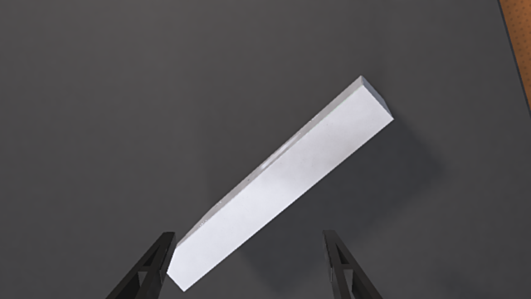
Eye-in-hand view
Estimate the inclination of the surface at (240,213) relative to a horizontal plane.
0°

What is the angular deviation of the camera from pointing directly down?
18°

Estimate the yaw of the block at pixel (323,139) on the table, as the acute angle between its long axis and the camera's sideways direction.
44°

